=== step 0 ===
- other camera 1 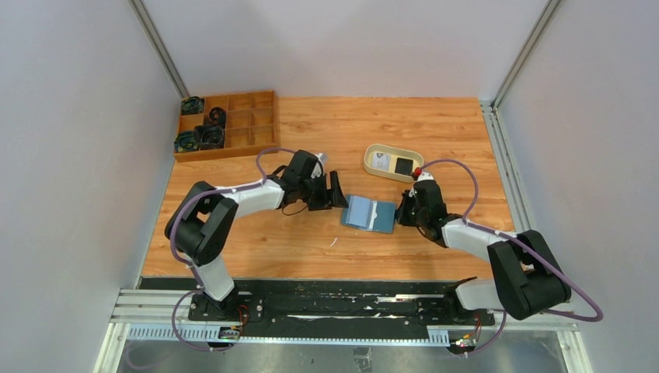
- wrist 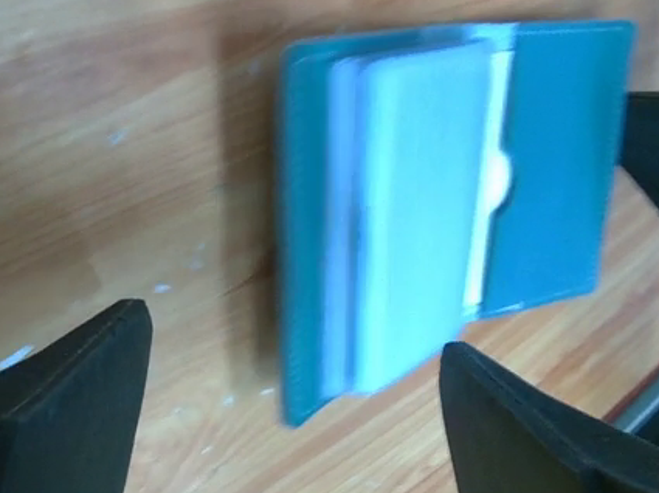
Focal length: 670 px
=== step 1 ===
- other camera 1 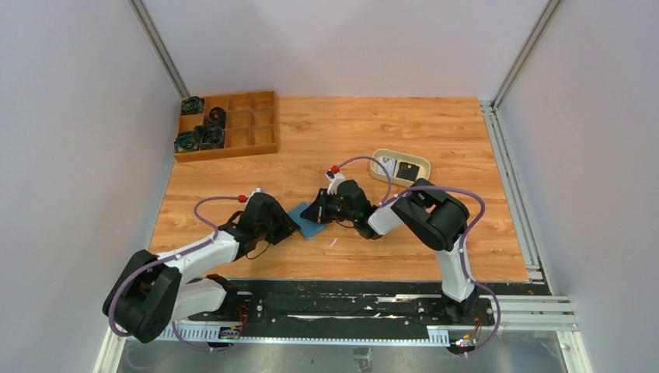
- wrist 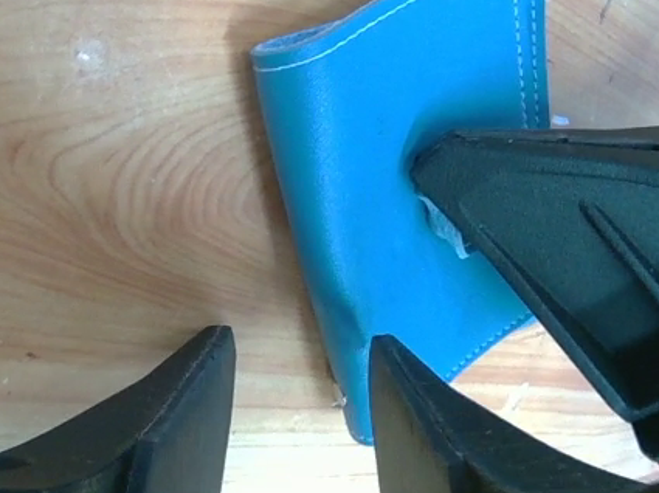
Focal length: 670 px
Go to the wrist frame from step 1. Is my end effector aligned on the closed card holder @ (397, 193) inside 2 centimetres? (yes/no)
no
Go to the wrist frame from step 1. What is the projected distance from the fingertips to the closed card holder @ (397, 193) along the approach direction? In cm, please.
2.8 centimetres
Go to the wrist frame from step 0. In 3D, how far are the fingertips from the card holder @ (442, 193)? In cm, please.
7.5 centimetres
